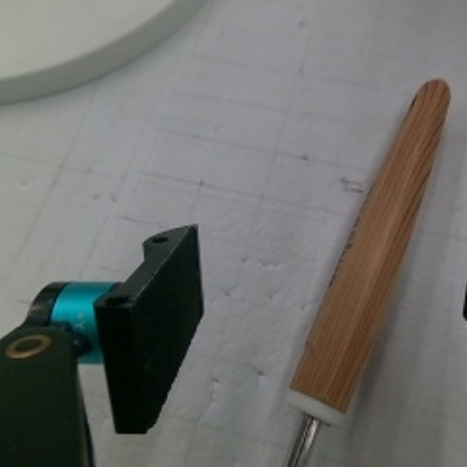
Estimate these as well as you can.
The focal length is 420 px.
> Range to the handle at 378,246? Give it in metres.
0.125
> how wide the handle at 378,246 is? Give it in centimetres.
1.7
